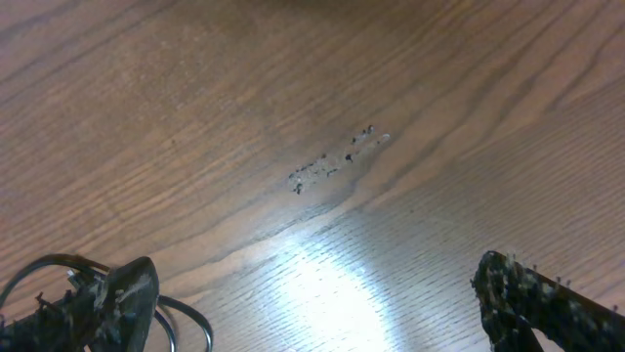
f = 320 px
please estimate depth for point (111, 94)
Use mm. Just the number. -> 222
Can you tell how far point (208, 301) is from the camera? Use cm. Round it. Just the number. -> 26
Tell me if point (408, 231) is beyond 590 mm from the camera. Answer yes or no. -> no
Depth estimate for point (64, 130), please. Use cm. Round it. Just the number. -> 23
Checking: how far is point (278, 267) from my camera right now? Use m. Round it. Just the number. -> 0.25
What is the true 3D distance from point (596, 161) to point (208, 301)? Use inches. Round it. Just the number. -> 12
